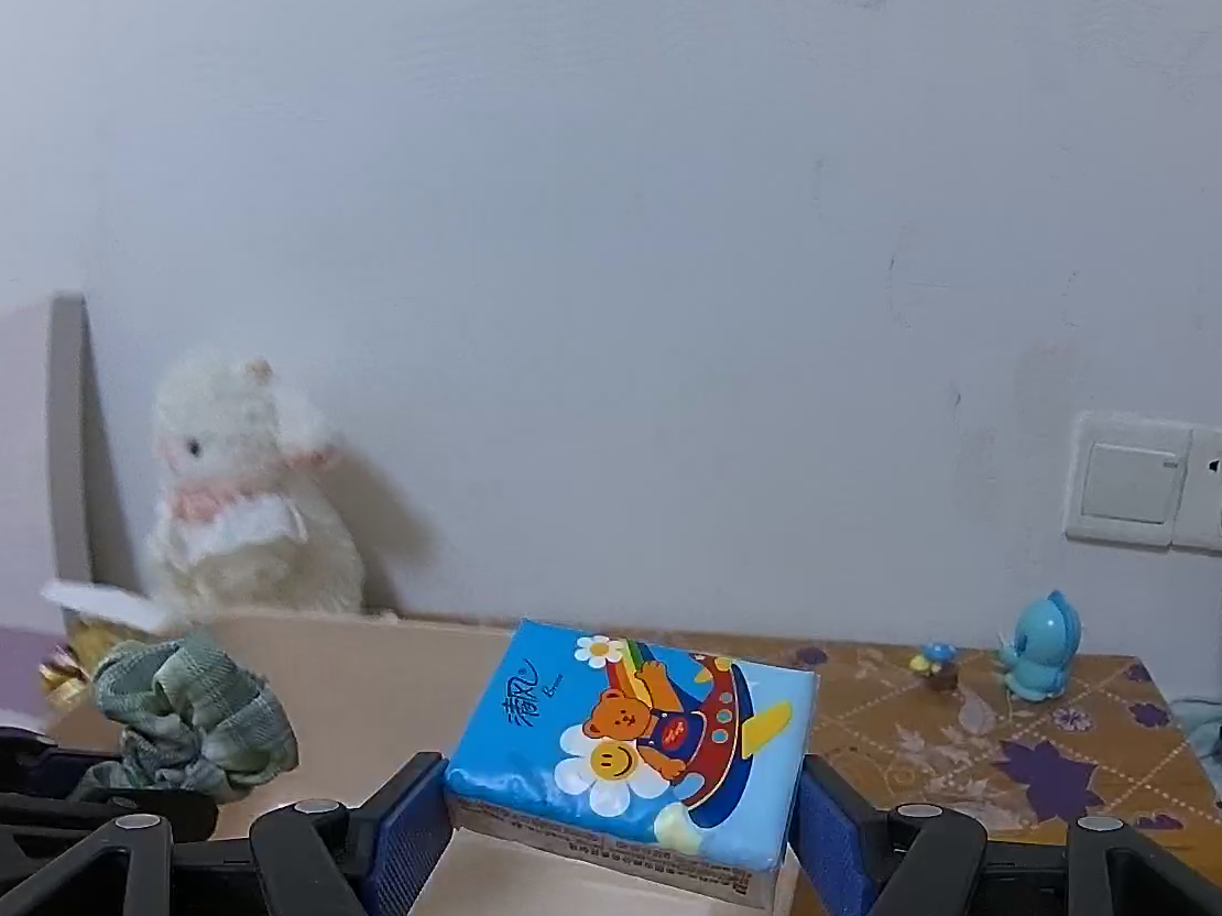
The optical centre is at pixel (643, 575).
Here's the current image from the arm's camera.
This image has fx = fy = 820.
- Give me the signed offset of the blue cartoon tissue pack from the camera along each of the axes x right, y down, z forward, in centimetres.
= (-0.1, 2.8, 13.2)
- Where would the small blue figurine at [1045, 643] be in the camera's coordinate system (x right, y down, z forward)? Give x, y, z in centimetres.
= (26.7, 3.9, 47.3)
